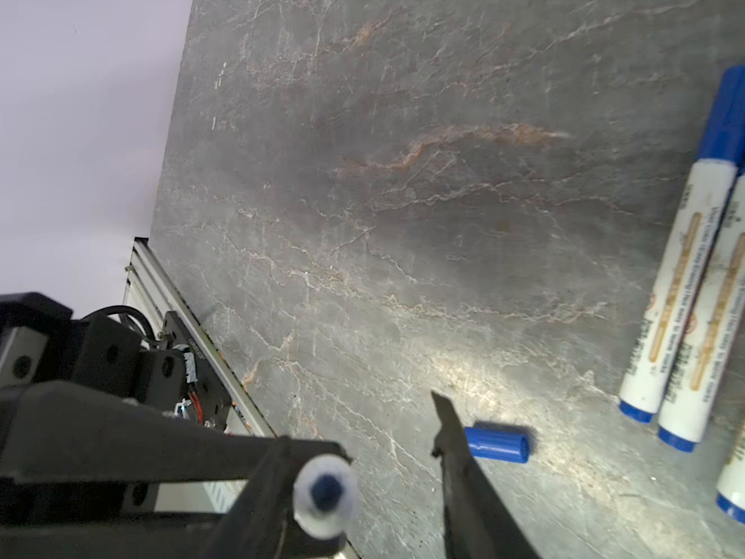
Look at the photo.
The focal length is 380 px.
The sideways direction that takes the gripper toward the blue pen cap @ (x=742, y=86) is right.
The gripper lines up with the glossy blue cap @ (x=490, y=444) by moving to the right.
